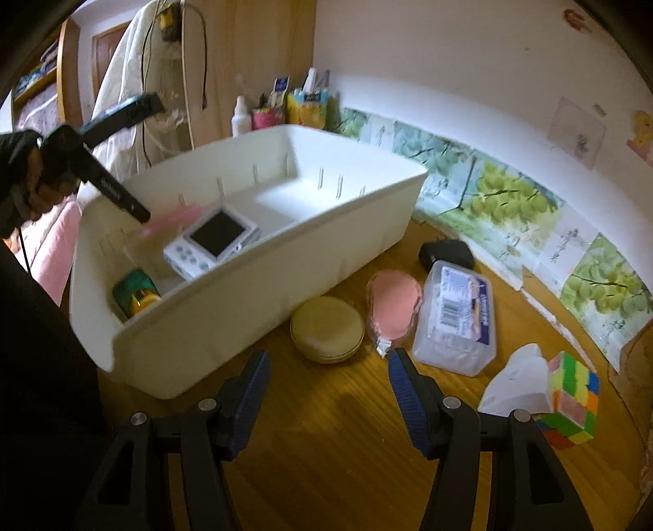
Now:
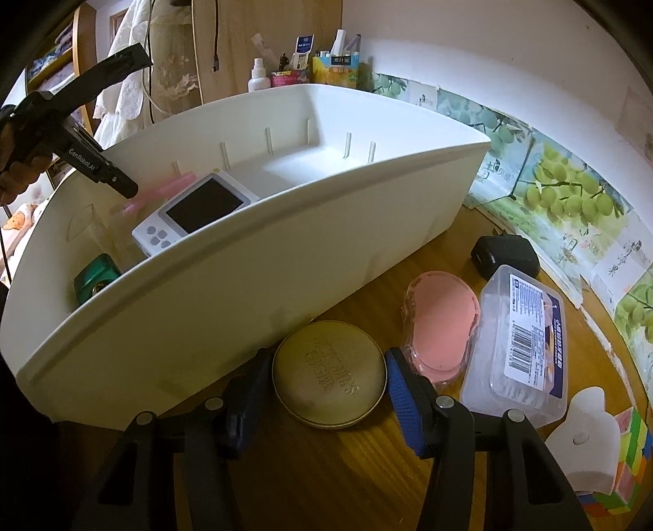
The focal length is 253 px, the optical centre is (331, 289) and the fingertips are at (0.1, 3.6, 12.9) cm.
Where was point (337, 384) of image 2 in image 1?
[331, 336]
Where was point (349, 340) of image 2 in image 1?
[338, 309]
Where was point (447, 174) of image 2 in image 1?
[394, 201]
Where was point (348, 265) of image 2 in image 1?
[325, 269]
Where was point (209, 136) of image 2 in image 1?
[207, 172]
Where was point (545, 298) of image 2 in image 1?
[472, 281]
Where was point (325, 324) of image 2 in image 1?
[322, 299]
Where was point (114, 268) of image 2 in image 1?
[149, 279]
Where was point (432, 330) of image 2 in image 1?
[386, 307]
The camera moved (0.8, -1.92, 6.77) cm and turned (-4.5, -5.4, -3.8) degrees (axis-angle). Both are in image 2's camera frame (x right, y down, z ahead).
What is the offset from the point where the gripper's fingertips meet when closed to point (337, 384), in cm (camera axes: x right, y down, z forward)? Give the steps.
Same point in image 1: (331, 336)
Lens distortion: small
With the camera's turn undone = (331, 336) rotated by (4.5, 5.4, 3.8) degrees = (352, 317)
Disparity in y = 317 - 384 = -67 px
Pixels from centre = 317 - 289 = 28 px
Depth = (focal length · move down - pixels from centre · move ahead) / disparity = (253 · (-1.92) - 28 · 6.77) / (-67) = (-485.76 - 189.56) / (-67) = -675.32 / (-67) = 10.1 cm
Right of the camera ≈ 0.3 cm
Down from the camera ≈ 4.0 cm
From the fingertips = (right, down, depth) - fingertips = (0.3, 4.0, 10.1) - (0.1, 3.6, 12.9) = (0.2, 0.4, -2.8) cm
Between the fingers? maybe
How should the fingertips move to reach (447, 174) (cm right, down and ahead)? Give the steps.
Same point in image 1: (394, 201)
Lens distortion: too large to triangulate
Depth by eye ≈ 12.3 cm
Right of the camera ≈ 6.7 cm
Down from the camera ≈ -6.6 cm
From the fingertips = (right, down, depth) - fingertips = (6.7, -6.6, 12.3) - (0.1, 3.6, 12.9) = (6.6, -10.2, -0.6) cm
Between the fingers? no
